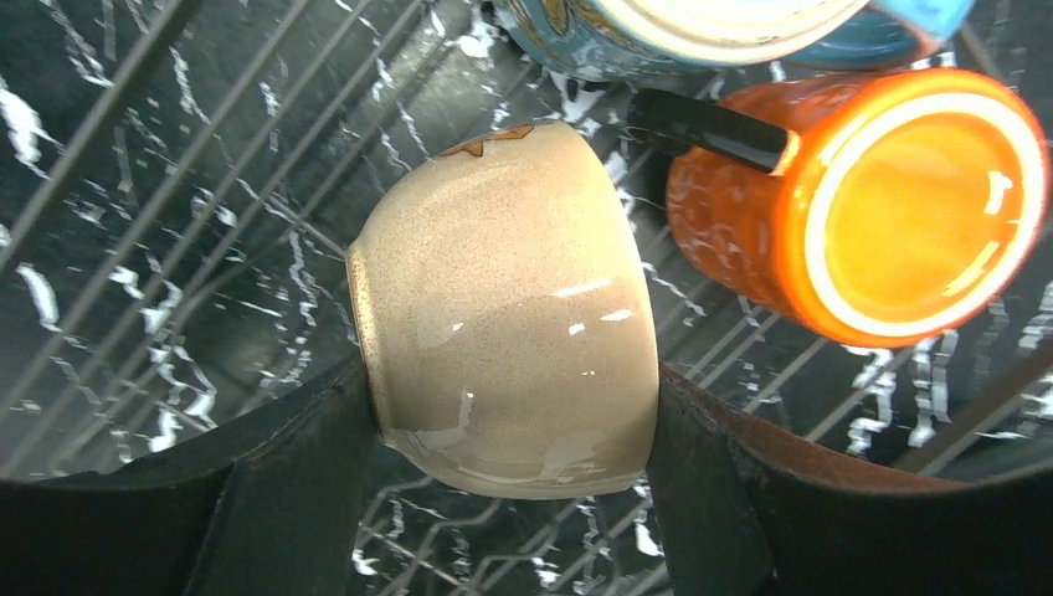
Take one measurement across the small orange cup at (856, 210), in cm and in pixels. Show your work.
Actual size ≈ 8.2 cm
Edges: (838, 74), (875, 346)
Apparent size = √((875 - 838)² + (346 - 74)²) = 275 px
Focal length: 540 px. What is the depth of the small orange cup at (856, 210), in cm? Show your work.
Depth = focal length × actual size / apparent size = 540 × 8.2 / 275 = 16.1 cm
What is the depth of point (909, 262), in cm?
15.5
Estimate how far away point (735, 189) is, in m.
0.17
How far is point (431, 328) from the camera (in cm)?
12.0
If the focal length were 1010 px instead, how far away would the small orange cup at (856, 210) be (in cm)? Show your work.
Depth = focal length × actual size / apparent size = 1010 × 8.2 / 275 = 30.1 cm
